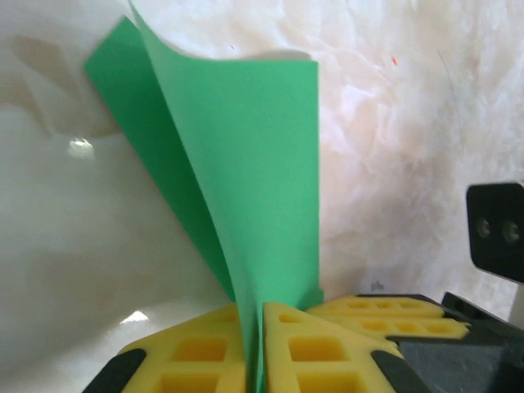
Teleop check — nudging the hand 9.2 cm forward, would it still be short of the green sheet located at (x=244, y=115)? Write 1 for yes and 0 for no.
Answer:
0
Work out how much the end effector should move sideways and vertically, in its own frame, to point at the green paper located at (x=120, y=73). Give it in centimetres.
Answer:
3.5 cm to the left and 6.5 cm up.
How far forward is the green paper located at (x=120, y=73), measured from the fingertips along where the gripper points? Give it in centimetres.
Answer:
Around 1.7 cm.
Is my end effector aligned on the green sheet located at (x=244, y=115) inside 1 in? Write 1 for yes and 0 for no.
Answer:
0
